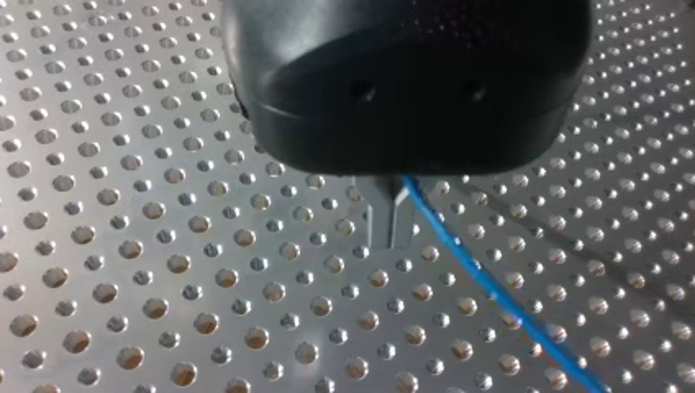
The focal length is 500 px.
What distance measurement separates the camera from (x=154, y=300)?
0.196 metres

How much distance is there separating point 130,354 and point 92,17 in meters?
0.191

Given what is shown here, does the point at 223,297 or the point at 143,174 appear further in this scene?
the point at 143,174

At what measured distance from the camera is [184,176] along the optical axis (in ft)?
0.749

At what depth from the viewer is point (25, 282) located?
19.0cm

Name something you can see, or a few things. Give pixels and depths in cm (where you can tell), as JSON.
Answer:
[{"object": "blue cable", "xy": [489, 284]}, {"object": "table", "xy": [123, 246], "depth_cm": 20.6}]

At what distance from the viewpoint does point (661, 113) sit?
312 mm

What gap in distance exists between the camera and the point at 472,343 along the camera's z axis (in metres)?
0.208

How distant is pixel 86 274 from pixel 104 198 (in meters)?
0.037

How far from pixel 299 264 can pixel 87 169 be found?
103 millimetres

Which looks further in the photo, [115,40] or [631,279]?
[115,40]

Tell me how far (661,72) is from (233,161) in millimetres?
290

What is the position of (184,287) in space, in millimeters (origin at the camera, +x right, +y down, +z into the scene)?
(-68, 30, 200)

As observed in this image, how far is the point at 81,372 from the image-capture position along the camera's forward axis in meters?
0.177

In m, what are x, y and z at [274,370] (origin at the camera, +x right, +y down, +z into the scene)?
(-0.030, 0.060, 0.189)

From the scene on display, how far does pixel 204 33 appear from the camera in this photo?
0.280 meters

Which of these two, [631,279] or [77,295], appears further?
[631,279]

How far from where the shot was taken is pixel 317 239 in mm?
224
